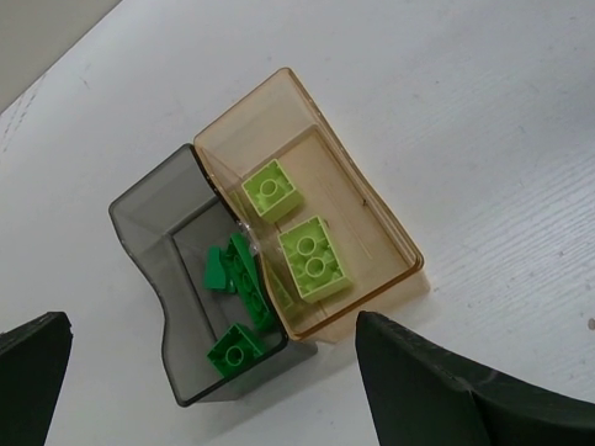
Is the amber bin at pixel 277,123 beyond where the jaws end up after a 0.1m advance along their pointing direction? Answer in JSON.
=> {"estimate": true}
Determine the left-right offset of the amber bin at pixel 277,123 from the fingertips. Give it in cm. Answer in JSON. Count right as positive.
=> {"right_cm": 4.2}
